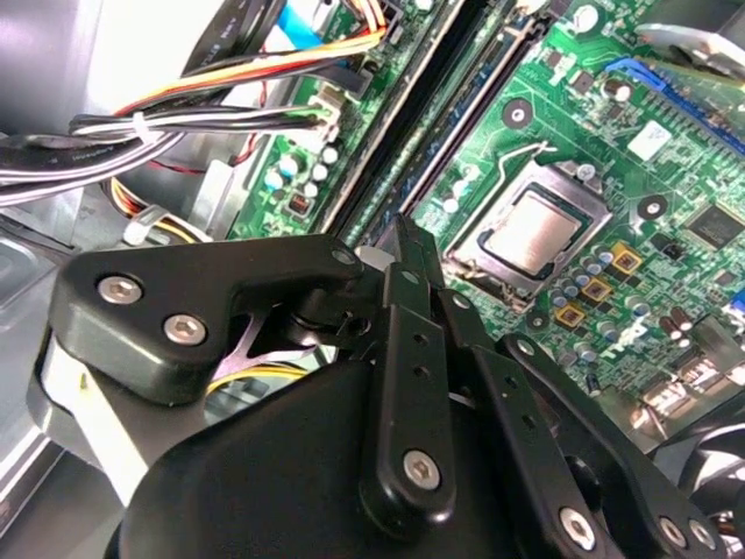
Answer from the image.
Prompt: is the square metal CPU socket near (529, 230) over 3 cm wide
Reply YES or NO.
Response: YES.

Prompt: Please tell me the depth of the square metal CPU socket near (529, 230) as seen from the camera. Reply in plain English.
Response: From where the picture was taken, the square metal CPU socket near (529, 230) is about 20.4 cm away.

